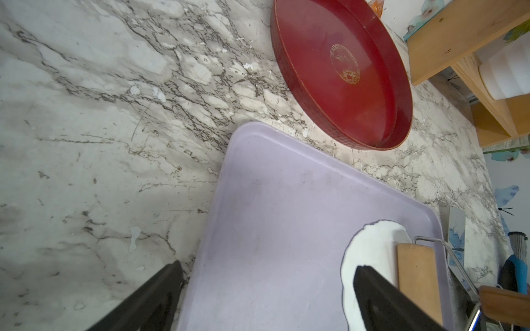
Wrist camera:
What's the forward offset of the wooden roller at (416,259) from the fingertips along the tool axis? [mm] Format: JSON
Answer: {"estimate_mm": 101}
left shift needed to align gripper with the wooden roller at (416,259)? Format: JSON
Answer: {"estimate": false}
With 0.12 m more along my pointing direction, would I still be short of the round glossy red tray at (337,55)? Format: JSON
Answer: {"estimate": true}
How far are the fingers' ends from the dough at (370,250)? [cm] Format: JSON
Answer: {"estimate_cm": 20.0}
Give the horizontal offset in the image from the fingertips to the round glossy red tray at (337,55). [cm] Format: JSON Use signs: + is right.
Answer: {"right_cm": 11.7}
